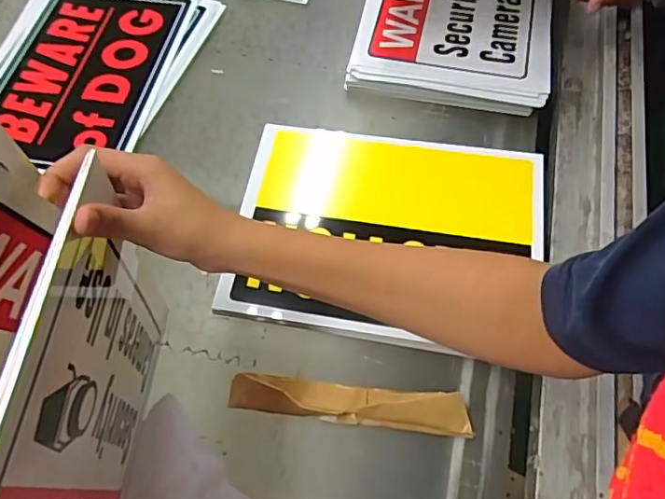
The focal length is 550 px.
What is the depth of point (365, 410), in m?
0.548
